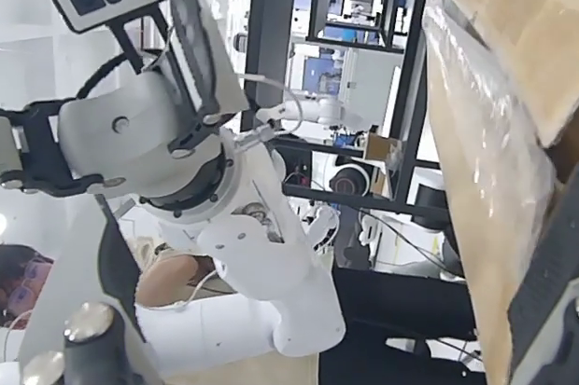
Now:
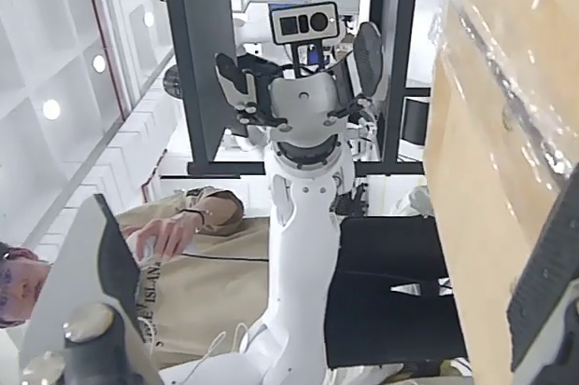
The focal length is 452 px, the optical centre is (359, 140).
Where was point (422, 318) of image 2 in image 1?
[413, 374]
